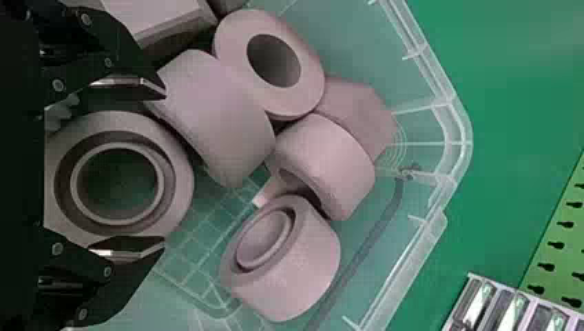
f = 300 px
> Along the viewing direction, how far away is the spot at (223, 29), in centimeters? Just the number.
22.4
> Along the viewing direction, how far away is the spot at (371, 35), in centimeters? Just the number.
22.5
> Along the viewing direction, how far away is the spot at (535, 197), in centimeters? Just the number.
57.0
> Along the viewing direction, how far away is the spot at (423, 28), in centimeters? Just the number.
42.6
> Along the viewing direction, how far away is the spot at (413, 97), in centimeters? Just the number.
24.7
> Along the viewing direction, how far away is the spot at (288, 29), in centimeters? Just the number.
26.2
